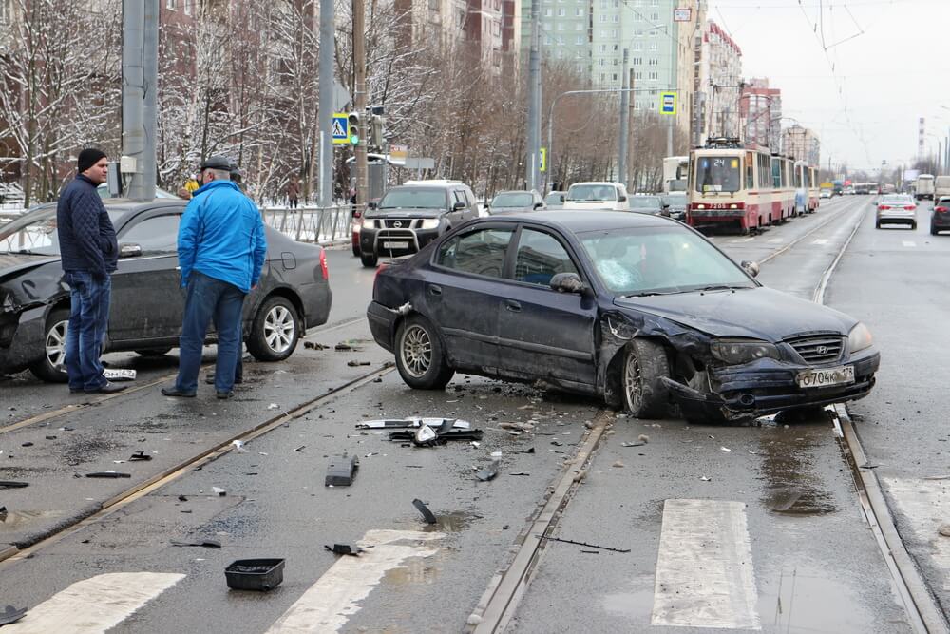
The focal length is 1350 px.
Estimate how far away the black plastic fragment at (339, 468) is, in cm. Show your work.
Endpoints: (326, 470), (358, 470)
Actual size ≈ 17.5 cm
Size in pixels = 358 − 326 = 32 px
Distance = focal length × actual size ÷ size in pixels = 1350 × 17.5 ÷ 32 = 738.3 cm
